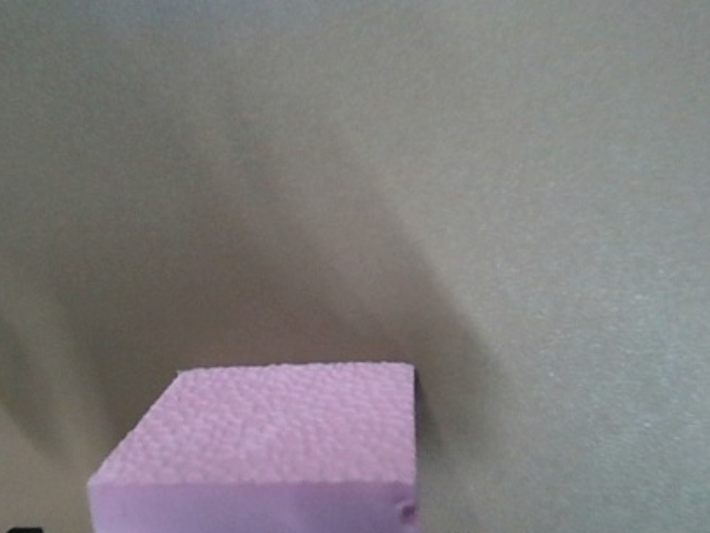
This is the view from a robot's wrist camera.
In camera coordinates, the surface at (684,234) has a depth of 160 millimetres.
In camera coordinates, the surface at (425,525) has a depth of 177 millimetres.
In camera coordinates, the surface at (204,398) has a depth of 154 millimetres.
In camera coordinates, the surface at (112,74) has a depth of 162 millimetres.
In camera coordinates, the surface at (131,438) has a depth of 135 millimetres.
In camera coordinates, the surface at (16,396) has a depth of 179 millimetres.
